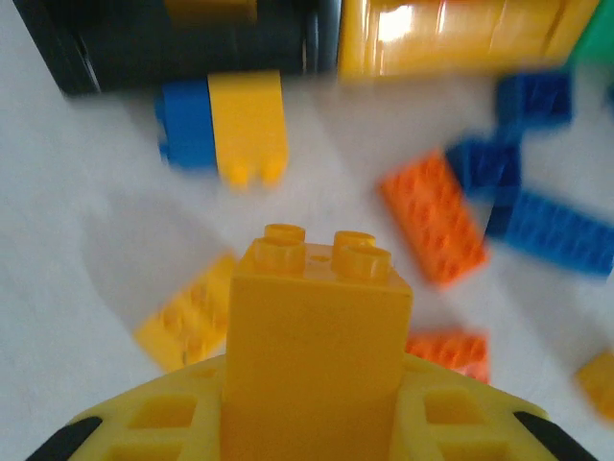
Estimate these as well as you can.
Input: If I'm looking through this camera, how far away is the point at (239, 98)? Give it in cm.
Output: It's about 16.7 cm away.
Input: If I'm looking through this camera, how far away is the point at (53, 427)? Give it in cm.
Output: It's about 18.0 cm away.
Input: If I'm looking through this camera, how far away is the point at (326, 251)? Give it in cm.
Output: It's about 8.7 cm away.
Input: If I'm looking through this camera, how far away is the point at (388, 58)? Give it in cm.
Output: It's about 17.2 cm away.
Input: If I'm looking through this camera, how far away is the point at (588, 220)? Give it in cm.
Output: It's about 19.8 cm away.
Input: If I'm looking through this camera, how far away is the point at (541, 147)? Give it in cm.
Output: It's about 21.9 cm away.
